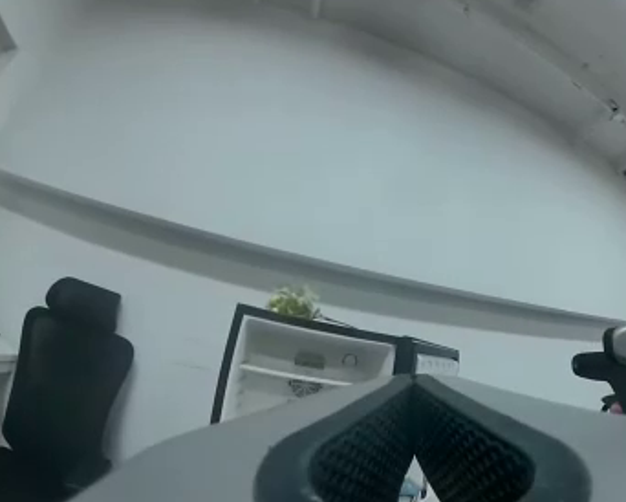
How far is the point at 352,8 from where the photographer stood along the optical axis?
1396mm

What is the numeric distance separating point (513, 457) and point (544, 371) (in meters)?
1.55

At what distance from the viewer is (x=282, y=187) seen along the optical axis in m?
1.11

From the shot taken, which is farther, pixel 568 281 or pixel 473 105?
pixel 473 105

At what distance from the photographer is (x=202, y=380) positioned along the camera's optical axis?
1004mm

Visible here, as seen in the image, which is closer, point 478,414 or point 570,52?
point 478,414

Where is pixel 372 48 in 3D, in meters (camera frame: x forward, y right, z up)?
(1.433, 0.276, 1.229)

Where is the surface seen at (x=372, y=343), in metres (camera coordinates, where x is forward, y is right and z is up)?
(0.609, 0.126, -0.213)

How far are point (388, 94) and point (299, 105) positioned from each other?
19.25 inches

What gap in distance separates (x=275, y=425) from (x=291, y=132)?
1.25 m

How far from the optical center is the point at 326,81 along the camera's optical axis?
4.304 ft

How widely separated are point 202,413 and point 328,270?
0.71m

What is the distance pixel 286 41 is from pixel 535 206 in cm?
170.7

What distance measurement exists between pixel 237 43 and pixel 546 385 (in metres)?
2.45

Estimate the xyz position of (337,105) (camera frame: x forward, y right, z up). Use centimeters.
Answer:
(126.6, 8.5, 70.4)

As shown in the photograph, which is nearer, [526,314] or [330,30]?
[526,314]

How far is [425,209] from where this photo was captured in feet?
3.69

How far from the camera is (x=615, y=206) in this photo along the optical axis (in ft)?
4.11

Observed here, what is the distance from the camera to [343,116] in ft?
4.09

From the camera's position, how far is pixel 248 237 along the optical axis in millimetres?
1044

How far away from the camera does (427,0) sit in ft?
3.85
